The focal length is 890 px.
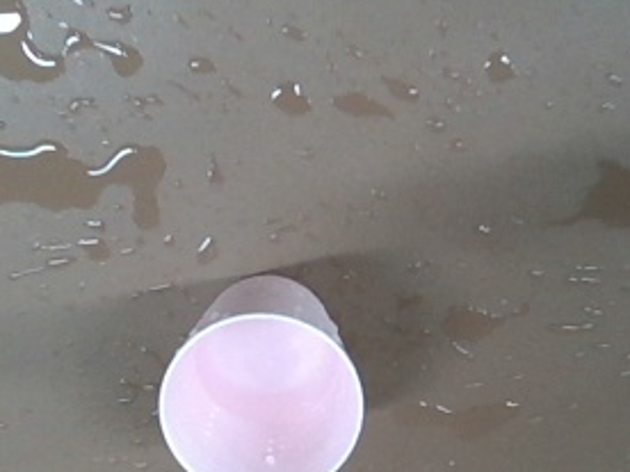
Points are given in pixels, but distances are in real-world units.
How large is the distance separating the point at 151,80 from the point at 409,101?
110 mm

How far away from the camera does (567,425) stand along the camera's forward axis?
42.6 centimetres

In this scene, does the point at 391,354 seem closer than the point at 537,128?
No

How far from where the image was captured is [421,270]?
404mm

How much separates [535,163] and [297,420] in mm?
154

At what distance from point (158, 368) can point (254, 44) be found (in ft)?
0.51

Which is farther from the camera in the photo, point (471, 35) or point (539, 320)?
point (539, 320)

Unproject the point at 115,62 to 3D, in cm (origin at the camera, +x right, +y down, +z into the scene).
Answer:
(-8.4, -7.3, 37.6)

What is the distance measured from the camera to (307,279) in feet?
1.33

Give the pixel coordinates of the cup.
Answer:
[261,420]

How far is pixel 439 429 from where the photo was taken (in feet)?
1.40

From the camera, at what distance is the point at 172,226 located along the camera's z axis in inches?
15.58

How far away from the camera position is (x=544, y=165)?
0.39 m

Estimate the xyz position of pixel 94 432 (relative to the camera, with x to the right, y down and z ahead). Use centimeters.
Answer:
(-10.6, 9.5, 42.3)

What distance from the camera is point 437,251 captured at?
0.40 m

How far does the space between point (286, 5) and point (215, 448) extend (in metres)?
0.18

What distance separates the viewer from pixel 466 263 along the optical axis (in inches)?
15.87
